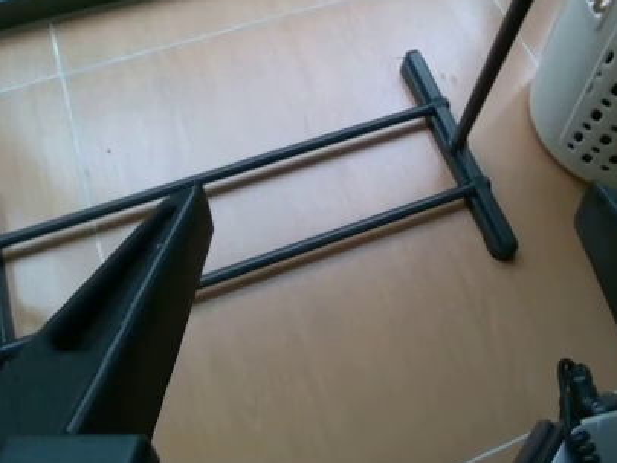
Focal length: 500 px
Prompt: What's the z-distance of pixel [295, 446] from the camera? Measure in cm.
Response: 67.6 cm

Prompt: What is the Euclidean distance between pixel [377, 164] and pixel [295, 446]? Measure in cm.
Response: 44.1 cm

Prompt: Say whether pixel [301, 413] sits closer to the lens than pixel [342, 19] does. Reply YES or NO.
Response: YES

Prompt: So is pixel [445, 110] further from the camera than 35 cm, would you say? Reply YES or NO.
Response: YES

